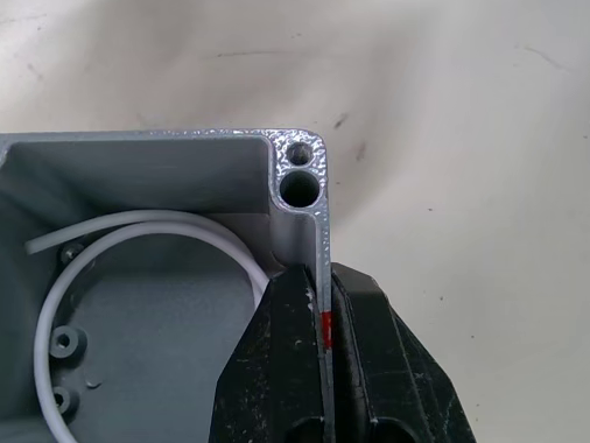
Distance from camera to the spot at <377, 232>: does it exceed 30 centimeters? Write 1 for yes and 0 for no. 0
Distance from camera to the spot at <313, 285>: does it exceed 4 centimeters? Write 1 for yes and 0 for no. 1
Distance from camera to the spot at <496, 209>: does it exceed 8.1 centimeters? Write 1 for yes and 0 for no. 1
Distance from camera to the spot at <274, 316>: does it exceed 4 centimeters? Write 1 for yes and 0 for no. 1
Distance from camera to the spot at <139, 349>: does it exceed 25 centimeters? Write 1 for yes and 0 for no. 0
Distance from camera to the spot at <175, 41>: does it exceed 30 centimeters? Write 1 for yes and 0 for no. 0
